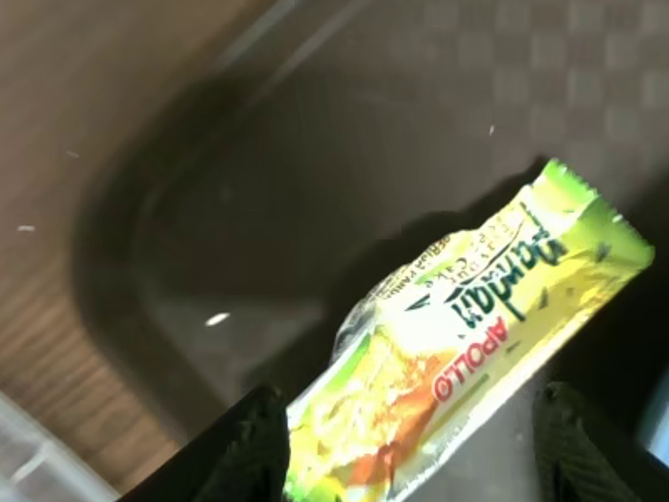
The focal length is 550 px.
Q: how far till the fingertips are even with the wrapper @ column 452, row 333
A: 6.8 cm
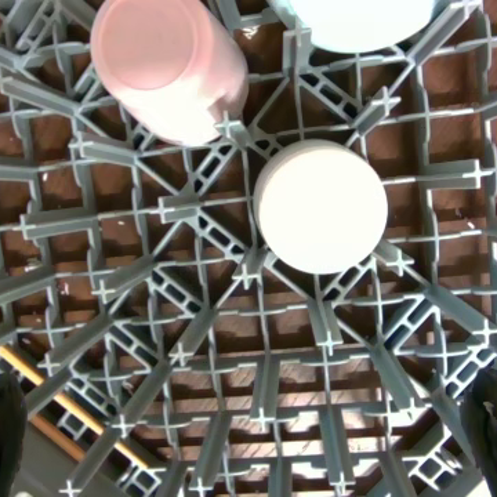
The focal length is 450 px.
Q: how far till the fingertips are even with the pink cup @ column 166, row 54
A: 13.8 cm
